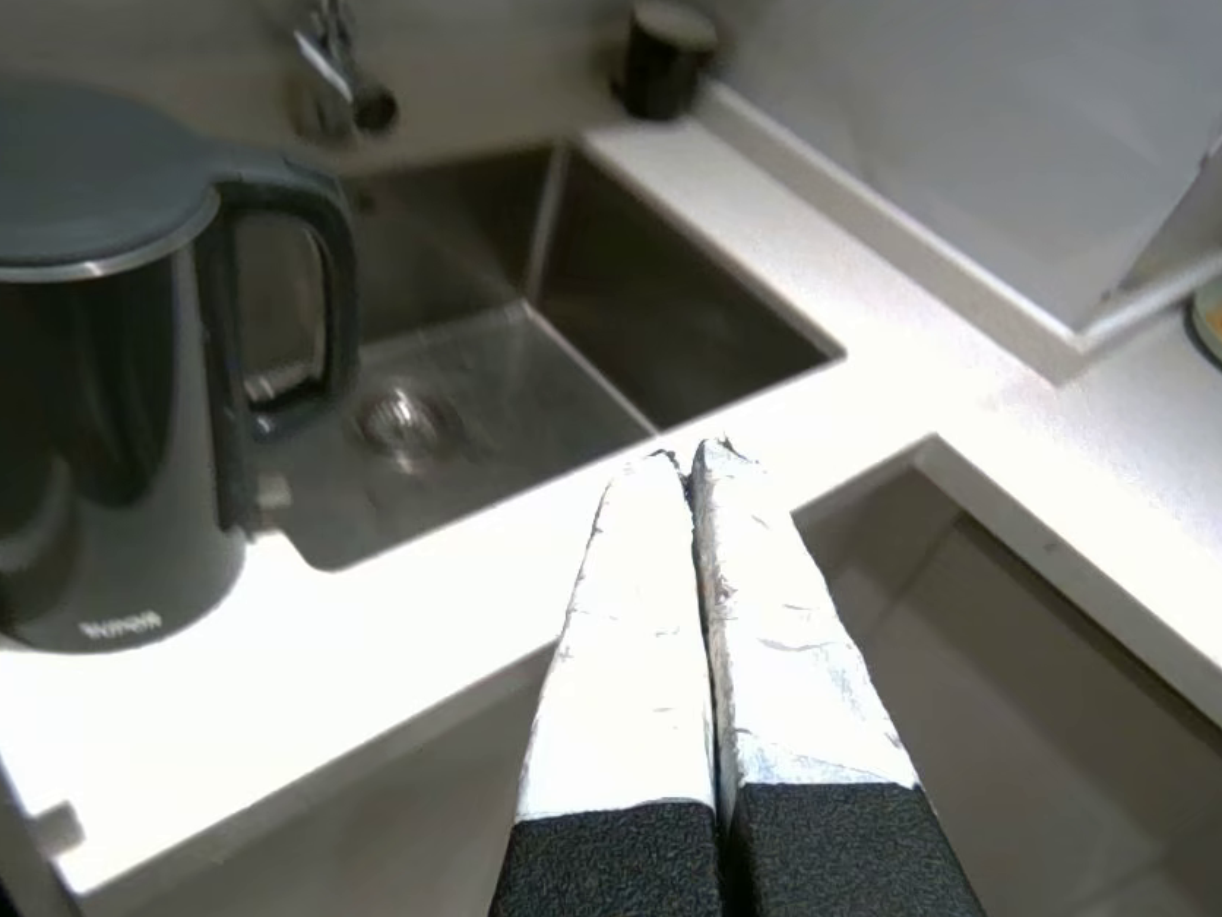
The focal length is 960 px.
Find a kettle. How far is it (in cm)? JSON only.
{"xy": [22, 211], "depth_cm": 32.8}
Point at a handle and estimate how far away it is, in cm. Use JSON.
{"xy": [263, 182], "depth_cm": 38.7}
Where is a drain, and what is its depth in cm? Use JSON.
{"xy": [405, 423], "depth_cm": 96.3}
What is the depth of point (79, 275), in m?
0.325
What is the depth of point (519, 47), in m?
0.989
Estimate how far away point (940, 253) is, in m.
0.911
